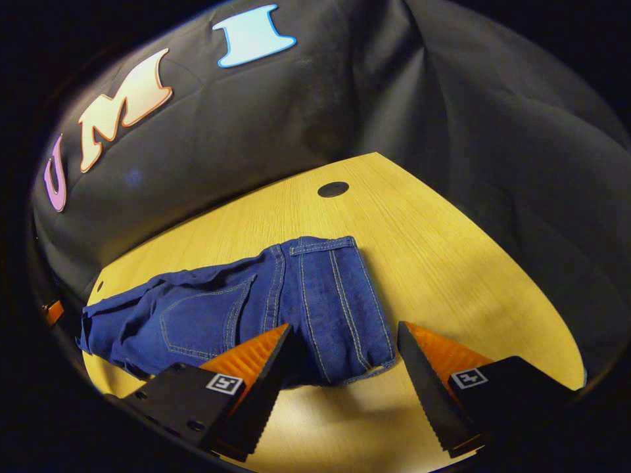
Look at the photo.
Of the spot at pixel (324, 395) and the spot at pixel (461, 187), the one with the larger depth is the spot at pixel (461, 187).
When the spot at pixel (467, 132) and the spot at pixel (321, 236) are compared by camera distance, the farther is the spot at pixel (467, 132).
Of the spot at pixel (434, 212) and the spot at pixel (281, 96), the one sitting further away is the spot at pixel (281, 96).
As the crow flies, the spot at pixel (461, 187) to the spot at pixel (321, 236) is 53.6 cm.
